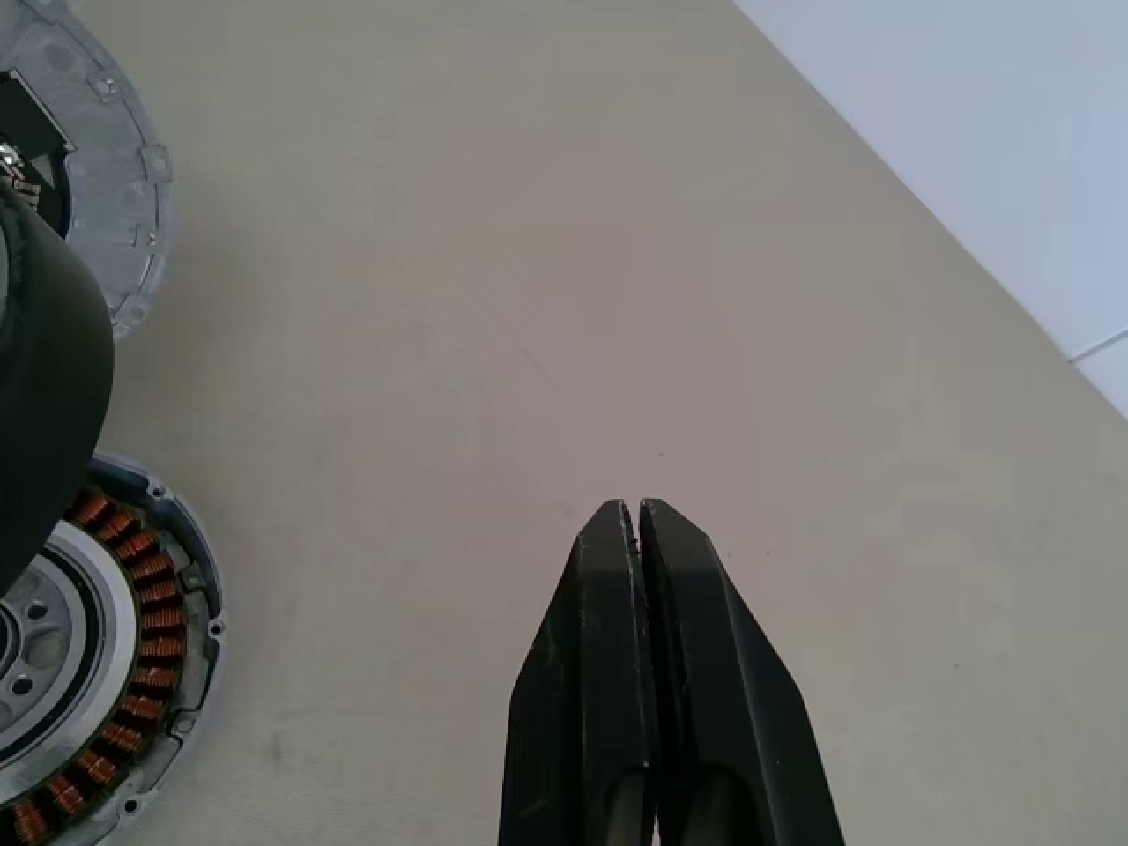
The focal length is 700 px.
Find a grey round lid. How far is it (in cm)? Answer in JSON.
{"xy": [117, 175], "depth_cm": 15.4}
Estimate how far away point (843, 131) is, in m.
0.449
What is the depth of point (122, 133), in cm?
15.4
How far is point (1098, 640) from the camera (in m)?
0.329
